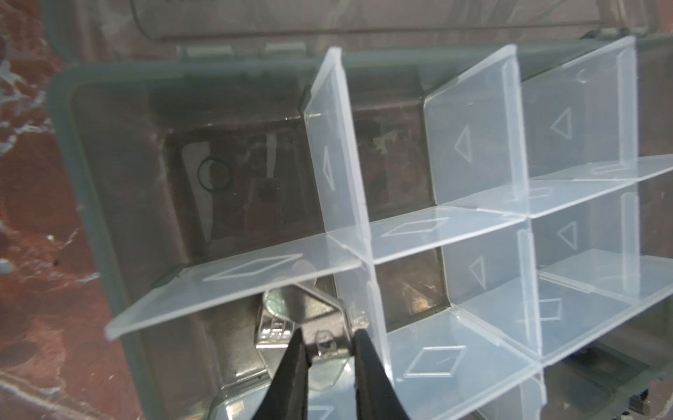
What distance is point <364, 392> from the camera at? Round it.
7 centimeters

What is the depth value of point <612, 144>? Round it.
12 centimeters

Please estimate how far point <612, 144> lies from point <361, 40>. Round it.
14 centimeters

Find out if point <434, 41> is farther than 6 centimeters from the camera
Yes

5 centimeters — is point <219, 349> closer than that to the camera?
No

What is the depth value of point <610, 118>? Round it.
12 centimeters

